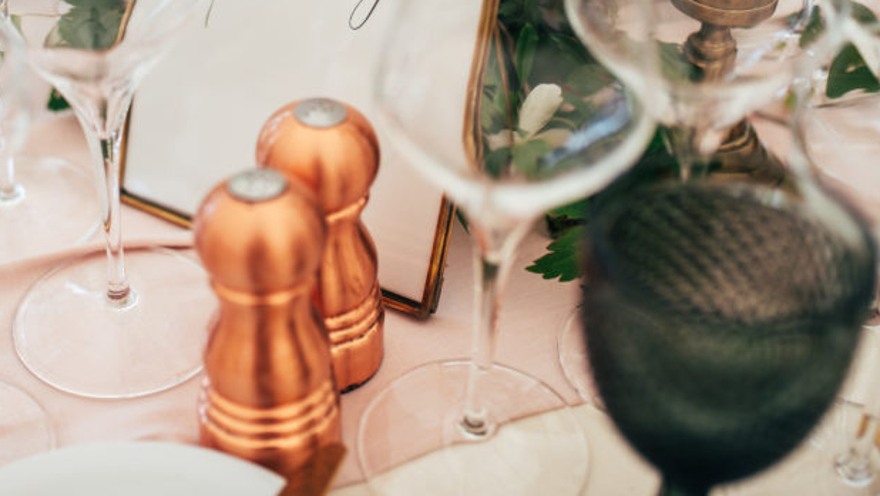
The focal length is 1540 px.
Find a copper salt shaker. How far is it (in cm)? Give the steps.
Position in the image: (264, 324)
Edge pixels: (255, 168), (275, 469)
Size in the image = sqrt((275 - 255)**2 + (469 - 168)**2) = 302 px
True size ~ 8.3 cm
Distance from the camera = focal length * true size / size in the image = 1540 * 8.3 / 302 = 42.3 cm
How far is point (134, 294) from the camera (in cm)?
51.7
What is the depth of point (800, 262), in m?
0.375
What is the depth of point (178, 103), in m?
0.532
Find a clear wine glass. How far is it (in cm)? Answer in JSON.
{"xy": [113, 47], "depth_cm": 48.5}
